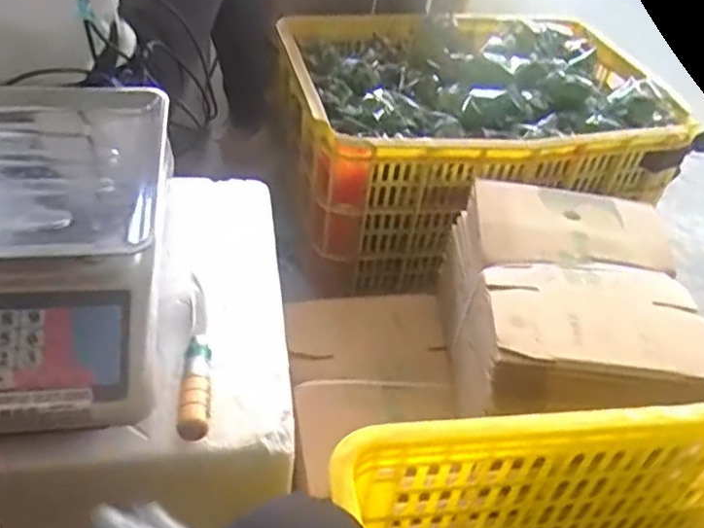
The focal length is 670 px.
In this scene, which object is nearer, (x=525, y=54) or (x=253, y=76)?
(x=525, y=54)

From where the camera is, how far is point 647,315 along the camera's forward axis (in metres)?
0.671

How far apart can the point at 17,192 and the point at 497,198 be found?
0.501 m

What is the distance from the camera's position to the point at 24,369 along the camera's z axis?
47.8cm

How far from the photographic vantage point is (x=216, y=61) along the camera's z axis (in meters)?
1.241

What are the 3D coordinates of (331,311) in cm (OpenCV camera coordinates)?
(-2.6, 5.9, 82.3)

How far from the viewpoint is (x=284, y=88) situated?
1.144 m

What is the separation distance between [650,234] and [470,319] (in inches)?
9.29

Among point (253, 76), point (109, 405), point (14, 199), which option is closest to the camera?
point (109, 405)

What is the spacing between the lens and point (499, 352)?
24.15 inches

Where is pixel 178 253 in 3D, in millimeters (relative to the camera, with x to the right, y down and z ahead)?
(-170, -10, 650)

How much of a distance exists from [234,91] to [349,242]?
532 millimetres

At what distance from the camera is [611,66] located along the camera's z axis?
118.4cm

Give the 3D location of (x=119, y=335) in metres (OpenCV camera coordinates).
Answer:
(-0.173, 0.054, 0.495)

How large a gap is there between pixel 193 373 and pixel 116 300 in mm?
82

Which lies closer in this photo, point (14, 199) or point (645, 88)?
point (14, 199)

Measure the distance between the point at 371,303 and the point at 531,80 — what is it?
0.500 m

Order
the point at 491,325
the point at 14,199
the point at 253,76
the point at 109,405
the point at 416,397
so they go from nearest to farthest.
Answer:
1. the point at 109,405
2. the point at 14,199
3. the point at 491,325
4. the point at 416,397
5. the point at 253,76

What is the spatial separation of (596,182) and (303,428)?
595mm

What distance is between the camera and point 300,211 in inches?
42.65

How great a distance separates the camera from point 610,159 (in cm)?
99.3

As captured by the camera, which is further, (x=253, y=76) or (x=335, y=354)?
(x=253, y=76)

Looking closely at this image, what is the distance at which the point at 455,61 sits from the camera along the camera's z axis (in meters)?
1.185
